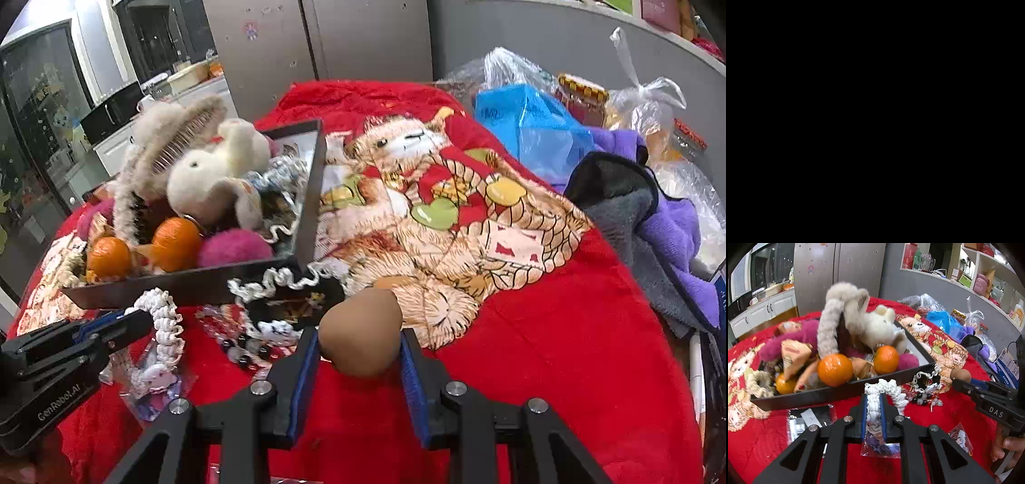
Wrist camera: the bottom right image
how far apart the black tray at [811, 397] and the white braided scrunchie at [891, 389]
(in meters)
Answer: 0.099 meters
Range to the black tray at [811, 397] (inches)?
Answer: 4.9 inches
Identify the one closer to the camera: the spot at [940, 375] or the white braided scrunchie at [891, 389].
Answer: the white braided scrunchie at [891, 389]
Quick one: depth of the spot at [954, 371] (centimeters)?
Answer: 16.4 centimeters
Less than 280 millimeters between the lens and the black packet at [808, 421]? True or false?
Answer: true
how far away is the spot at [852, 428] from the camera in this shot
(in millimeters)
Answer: 72 millimeters
